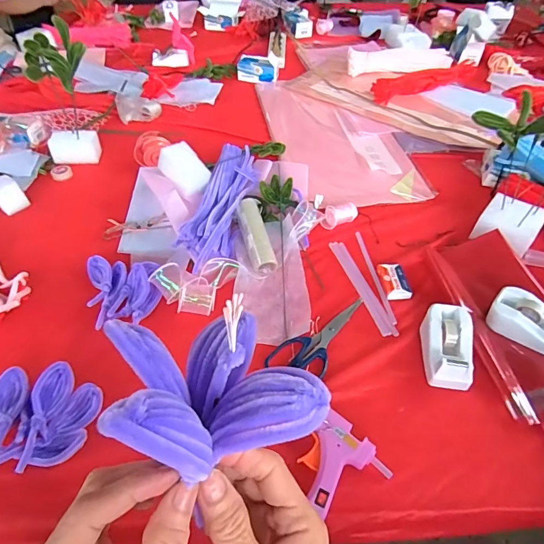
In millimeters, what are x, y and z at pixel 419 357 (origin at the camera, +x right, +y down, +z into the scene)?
(193, 112, 519)

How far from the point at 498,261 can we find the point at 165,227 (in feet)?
1.74

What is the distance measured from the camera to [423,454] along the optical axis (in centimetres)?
44.1

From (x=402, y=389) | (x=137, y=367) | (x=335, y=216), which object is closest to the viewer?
(x=137, y=367)

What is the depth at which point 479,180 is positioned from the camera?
2.570ft

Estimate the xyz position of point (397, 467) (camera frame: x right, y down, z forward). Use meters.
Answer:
(0.134, 0.209, 0.425)

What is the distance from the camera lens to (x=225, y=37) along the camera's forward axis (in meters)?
1.33

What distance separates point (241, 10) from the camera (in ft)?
4.44

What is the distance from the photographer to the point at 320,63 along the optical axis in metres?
1.17

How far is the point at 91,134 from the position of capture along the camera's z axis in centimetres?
80.0

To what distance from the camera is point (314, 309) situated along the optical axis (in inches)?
22.10

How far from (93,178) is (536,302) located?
0.78 m

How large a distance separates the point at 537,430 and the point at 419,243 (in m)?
0.31

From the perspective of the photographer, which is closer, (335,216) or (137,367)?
(137,367)

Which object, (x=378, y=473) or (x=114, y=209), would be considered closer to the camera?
(x=378, y=473)

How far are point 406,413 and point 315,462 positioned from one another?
12.9 cm

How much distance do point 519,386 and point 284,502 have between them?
39.9 cm

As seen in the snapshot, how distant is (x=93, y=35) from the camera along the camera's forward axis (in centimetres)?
129.7

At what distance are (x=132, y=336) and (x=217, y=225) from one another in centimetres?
43.8

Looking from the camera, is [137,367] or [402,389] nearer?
[137,367]

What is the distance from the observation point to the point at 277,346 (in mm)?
520

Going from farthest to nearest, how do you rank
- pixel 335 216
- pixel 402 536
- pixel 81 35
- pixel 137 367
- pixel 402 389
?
pixel 81 35, pixel 335 216, pixel 402 389, pixel 402 536, pixel 137 367

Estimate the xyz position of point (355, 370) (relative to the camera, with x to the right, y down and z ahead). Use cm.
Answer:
(10.6, 12.5, 50.5)
